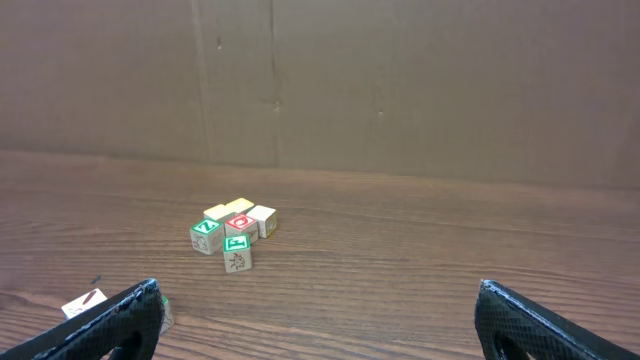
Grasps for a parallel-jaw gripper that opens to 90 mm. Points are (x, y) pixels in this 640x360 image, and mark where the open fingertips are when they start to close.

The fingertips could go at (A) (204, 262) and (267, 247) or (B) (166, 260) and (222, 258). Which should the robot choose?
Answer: A

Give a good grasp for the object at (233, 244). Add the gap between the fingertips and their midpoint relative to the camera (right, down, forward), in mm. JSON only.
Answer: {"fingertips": [[216, 262], [260, 256]], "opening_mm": 51, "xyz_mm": [-93, 96, 385]}

